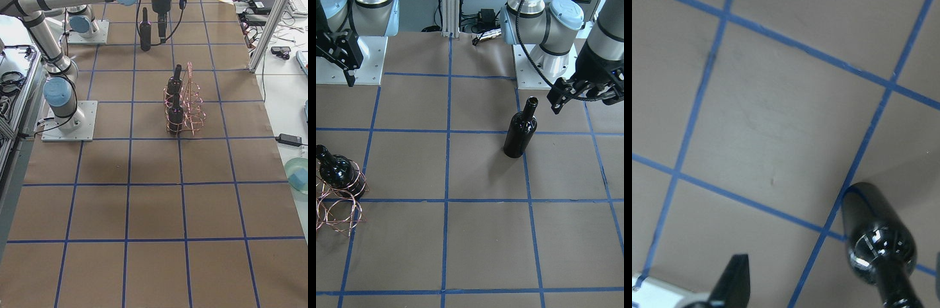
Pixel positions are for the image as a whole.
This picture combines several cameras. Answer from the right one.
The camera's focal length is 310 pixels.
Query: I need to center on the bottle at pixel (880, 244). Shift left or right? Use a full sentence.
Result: The lateral correction needed for the bottle at pixel (880, 244) is to the right.
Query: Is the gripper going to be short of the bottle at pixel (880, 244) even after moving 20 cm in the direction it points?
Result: no
